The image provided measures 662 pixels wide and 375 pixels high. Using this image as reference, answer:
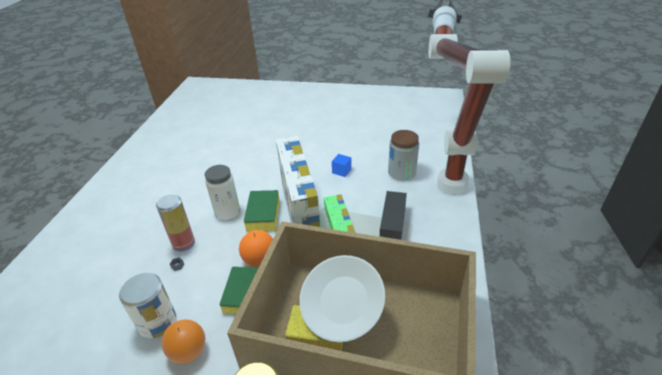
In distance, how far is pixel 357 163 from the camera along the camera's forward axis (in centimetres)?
122.1

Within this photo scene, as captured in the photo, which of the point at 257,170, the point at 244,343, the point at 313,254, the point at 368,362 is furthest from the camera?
the point at 257,170

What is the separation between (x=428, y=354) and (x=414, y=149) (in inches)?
19.98

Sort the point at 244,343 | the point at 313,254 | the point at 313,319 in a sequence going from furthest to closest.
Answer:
the point at 313,254 > the point at 313,319 > the point at 244,343

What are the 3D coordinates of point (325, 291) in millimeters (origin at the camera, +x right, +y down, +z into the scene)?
(-10, 194, 813)

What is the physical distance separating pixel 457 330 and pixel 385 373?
22.5 cm

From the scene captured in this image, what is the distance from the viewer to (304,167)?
37.90 inches

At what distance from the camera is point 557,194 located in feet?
6.999

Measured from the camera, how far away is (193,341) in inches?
29.51

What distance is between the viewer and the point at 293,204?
88.6cm

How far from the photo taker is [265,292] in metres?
0.808

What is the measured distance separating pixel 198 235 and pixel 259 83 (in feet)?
2.605

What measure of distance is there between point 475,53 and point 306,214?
0.453 metres

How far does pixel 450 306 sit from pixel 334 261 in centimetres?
24.6

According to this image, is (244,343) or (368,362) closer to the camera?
(368,362)

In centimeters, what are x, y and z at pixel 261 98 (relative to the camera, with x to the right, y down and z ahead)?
(-24.8, -31.5, 153.9)

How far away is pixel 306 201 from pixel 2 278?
69.2 cm

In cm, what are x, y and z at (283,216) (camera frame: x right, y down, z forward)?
(-11.6, 7.2, 106.5)

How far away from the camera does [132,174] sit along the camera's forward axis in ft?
4.010

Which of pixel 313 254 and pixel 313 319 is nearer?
pixel 313 319

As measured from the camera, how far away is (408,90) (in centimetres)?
154.6

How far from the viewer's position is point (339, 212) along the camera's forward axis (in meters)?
1.008

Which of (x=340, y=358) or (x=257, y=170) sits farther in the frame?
(x=257, y=170)
